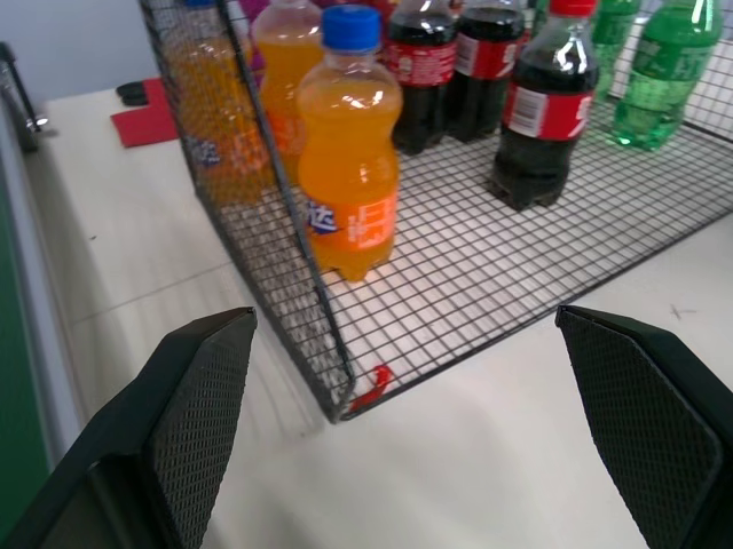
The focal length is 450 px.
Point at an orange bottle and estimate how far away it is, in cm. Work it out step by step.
Location: (347, 143)
Edge pixels: (301, 144), (393, 144)
Size in the image = 393 - 301 = 92 px
Actual size ~ 5.1 cm
Distance from the camera = focal length * actual size / size in the image = 450 * 5.1 / 92 = 24.9 cm
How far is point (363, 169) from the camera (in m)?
0.247
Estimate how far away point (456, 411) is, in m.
0.232
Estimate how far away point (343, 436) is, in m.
0.222
